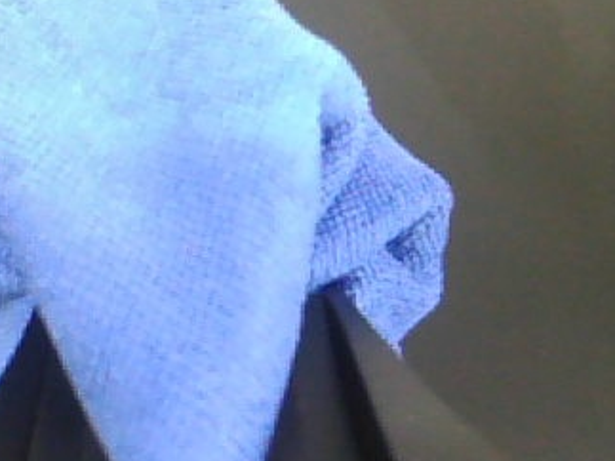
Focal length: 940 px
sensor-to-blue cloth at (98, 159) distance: 10.3 cm
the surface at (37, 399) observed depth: 9.3 cm
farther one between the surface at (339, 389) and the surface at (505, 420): the surface at (505, 420)
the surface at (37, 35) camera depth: 10.6 cm
